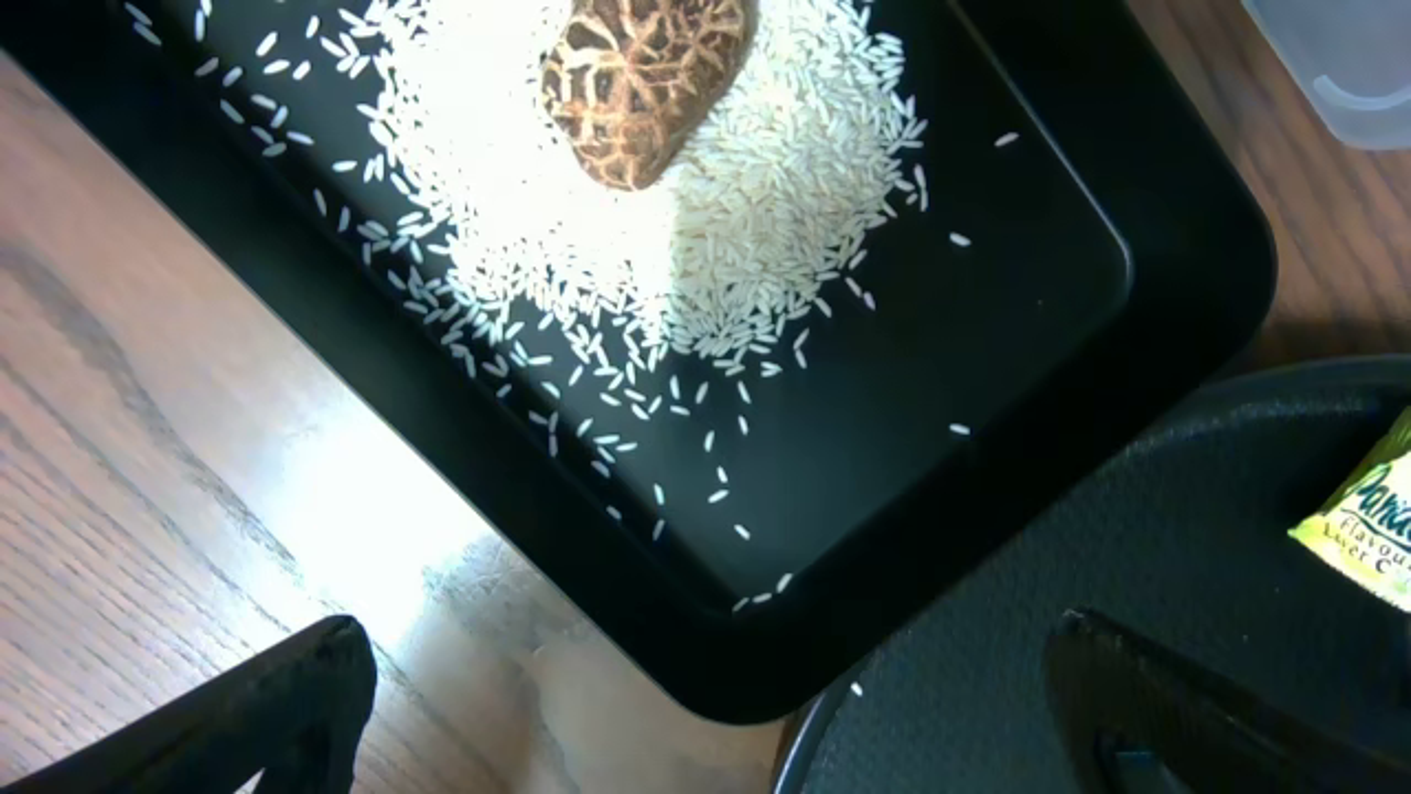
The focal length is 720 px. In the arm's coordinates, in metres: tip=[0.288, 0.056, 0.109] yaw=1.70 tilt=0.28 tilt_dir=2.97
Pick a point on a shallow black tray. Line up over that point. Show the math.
Shallow black tray: pixel (1046, 331)
Where the gripper would land: (673, 436)
Gap right in the picture ≈ 0.110 m
Gap up in the picture ≈ 0.031 m
Picture right, in the arm's axes = (cos(yaw), sin(yaw)) = (cos(1.70), sin(1.70)) = (-0.129, 0.992)
Picture up, in the arm's axes = (-sin(yaw), cos(yaw)) = (-0.992, -0.129)
Move = gap right × picture right + gap up × picture up = 0.110 × (-0.129, 0.992) + 0.031 × (-0.992, -0.129) = (-0.045, 0.105) m
Target = tip + move = (0.288, 0.056) + (-0.045, 0.105) = (0.243, 0.161) m
Length of the move = √((-0.045)² + 0.105²) = 0.114 m
Already lined up (within 0.02 m)? 0.114 ≥ 0.02, so no
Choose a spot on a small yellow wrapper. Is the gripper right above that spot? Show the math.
Small yellow wrapper: pixel (1354, 532)
Where the gripper would land: (673, 436)
Gap right in the picture ≈ 0.207 m
Gap up in the picture ≈ -0.029 m
Picture right, in the arm's axes = (cos(yaw), sin(yaw)) = (cos(1.70), sin(1.70)) = (-0.129, 0.992)
Picture up, in the arm's axes = (-sin(yaw), cos(yaw)) = (-0.992, -0.129)
Move = gap right × picture right + gap up × picture up = 0.207 × (-0.129, 0.992) + (-0.029) × (-0.992, -0.129) = (0.002, 0.209) m
Target = tip + move = (0.288, 0.056) + (0.002, 0.209) = (0.290, 0.265) m
Length of the move = √(0.002² + 0.209²) = 0.209 m
Lined up (within 0.02 m)? 0.209 ≥ 0.02, so no
